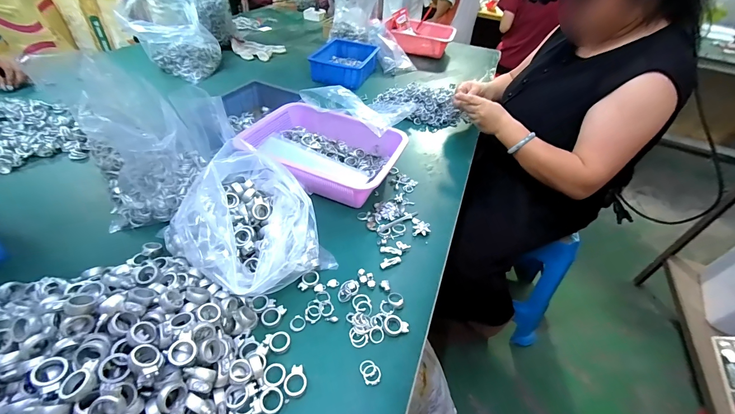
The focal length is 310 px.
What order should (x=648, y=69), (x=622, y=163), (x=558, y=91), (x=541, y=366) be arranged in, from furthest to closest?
(x=541, y=366) > (x=558, y=91) > (x=622, y=163) > (x=648, y=69)

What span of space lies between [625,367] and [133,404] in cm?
139.4

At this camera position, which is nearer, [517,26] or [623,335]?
[623,335]

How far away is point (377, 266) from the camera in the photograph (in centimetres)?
50.1

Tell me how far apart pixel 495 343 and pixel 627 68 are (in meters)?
0.944

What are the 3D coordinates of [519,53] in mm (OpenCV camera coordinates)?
(864, -873, 1774)

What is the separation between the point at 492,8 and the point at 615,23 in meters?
1.727

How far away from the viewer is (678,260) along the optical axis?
46.66 inches

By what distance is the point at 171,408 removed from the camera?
0.301m

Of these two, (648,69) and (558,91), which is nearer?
(648,69)

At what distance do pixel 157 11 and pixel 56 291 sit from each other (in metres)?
0.885

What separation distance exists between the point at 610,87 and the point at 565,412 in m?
0.987

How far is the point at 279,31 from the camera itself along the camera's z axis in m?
1.393

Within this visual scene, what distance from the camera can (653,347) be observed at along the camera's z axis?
3.934 ft

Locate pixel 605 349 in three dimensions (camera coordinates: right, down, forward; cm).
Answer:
(84.1, 50.3, 110.2)

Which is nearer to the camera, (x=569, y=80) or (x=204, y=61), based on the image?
(x=569, y=80)

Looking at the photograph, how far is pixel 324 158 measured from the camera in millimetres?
630

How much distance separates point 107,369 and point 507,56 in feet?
7.012

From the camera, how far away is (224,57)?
1.075 m

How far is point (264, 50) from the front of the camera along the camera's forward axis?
3.731ft

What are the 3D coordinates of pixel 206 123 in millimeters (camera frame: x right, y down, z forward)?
(-312, -161, 605)

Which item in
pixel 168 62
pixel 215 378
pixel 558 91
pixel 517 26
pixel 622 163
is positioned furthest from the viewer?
pixel 517 26

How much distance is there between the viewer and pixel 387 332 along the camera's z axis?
0.419 m
